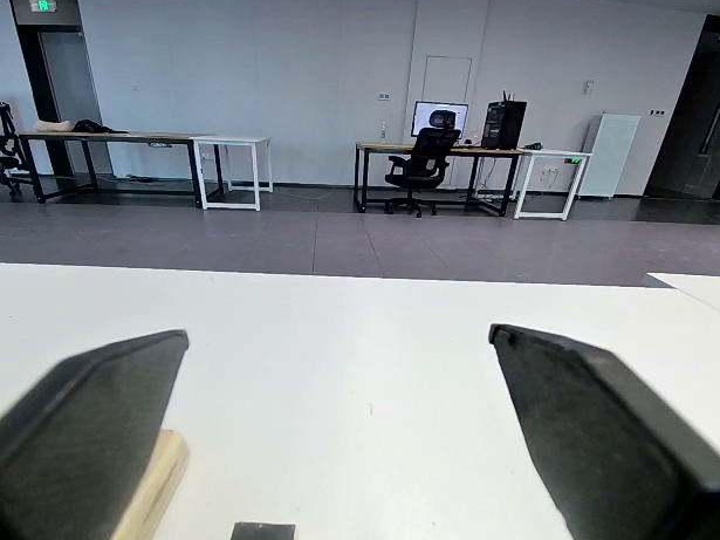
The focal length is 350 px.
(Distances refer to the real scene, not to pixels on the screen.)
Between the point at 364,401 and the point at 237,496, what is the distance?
0.266 ft

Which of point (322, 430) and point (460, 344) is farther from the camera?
point (460, 344)

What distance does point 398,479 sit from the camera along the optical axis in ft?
0.514

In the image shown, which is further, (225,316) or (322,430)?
(225,316)

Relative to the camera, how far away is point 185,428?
0.579ft

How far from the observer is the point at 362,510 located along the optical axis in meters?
0.143

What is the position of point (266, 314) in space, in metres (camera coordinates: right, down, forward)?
(-0.076, 0.036, 0.284)

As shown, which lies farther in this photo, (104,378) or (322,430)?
(322,430)

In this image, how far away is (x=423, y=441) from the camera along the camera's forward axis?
6.96 inches

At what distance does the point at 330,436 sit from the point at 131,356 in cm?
12.9

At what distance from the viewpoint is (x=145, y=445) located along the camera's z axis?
0.075 m

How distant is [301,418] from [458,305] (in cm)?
18.7

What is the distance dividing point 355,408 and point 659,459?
16.4cm

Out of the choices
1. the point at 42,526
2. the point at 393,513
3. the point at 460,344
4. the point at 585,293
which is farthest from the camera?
the point at 585,293

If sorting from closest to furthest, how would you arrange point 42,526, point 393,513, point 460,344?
point 42,526
point 393,513
point 460,344

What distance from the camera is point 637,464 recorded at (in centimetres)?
4.9

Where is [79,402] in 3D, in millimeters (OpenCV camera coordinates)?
(-45, 21, 55)

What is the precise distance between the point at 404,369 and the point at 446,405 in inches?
1.47

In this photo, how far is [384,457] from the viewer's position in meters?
0.167

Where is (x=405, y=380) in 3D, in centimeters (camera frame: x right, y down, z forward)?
(2.9, 6.9, 21.8)

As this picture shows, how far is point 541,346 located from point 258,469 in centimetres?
13.9

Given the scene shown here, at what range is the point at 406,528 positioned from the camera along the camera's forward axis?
0.137 meters

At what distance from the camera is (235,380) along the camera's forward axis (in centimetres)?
21.0
